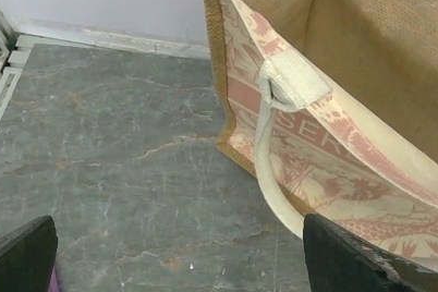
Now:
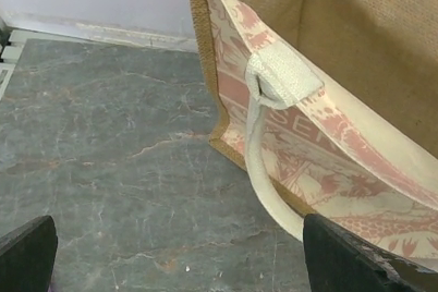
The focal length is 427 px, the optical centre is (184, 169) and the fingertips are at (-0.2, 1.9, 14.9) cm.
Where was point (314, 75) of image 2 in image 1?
[322, 81]
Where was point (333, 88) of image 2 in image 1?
[340, 94]
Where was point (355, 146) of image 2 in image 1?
[361, 148]
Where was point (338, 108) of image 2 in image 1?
[345, 112]
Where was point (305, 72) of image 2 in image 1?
[314, 78]
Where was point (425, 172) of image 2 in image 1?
[426, 175]
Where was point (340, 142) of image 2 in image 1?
[347, 143]
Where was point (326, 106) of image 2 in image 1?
[334, 110]
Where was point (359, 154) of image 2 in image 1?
[364, 155]
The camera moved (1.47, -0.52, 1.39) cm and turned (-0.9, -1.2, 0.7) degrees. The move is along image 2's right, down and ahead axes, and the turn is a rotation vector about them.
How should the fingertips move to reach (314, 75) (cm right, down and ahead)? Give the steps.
Same point in image 1: (322, 81)
Lens distortion: small
With the camera's turn undone = (322, 81) rotated by (0.9, 1.2, -0.7) degrees = (331, 72)
Disparity in x = 331 − 314 = 17 px
Pixels from centre = 331 − 184 = 147 px
Depth = (focal length × move right − pixels from centre × move ahead) / disparity = (427 × 1.47 − 147 × 1.39) / 17 = (627.69 − 204.33) / 17 = 423.36 / 17 = 24.9 cm
Right of the camera = (x − centre x) × depth / focal length = (314 − 184) × 24.9 / 427 = 7.6 cm
Down from the camera = (y − centre y) × depth / focal length = (75 − 169) × 24.9 / 427 = -5.5 cm
From the fingertips = (right, down, depth) − fingertips = (7.6, -5.5, 24.9) − (-0.2, 1.9, 14.9) = (7.8, -7.4, 10.0) cm
Would the fingertips close on that exact spot? no
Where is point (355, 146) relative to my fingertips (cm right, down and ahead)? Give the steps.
Same point in image 1: (361, 148)
Lens distortion: small
With the camera's turn undone = (361, 148) rotated by (0.9, 1.2, -0.7) degrees = (371, 139)
Disparity in x = 371 − 355 = 16 px
Pixels from centre = 371 − 184 = 187 px
Depth = (focal length × move right − pixels from centre × move ahead) / disparity = (427 × 1.47 − 187 × 1.39) / 16 = (627.69 − 259.93) / 16 = 367.76 / 16 = 23.0 cm
Right of the camera = (x − centre x) × depth / focal length = (355 − 184) × 23.0 / 427 = 9.2 cm
Down from the camera = (y − centre y) × depth / focal length = (146 − 169) × 23.0 / 427 = -1.2 cm
From the fingertips = (right, down, depth) − fingertips = (9.2, -1.2, 23.0) − (-0.2, 1.9, 14.9) = (9.4, -3.1, 8.1) cm
Would the fingertips close on that exact spot? no
